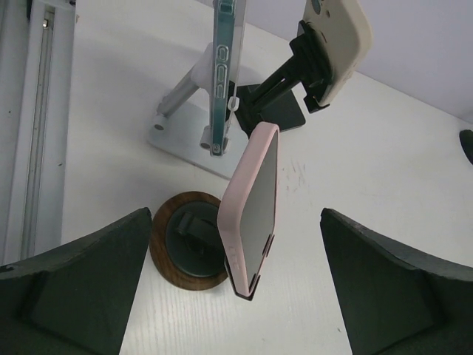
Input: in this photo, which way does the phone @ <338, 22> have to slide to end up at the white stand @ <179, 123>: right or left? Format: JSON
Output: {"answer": "left"}
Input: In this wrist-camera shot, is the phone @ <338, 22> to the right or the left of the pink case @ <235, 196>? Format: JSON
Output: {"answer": "right"}
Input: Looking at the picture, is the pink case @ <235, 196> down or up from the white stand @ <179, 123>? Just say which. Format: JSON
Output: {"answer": "down"}
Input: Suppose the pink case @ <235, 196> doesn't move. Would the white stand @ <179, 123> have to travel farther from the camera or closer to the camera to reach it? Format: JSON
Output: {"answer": "closer"}
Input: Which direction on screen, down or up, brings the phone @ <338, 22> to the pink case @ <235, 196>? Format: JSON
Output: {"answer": "down"}
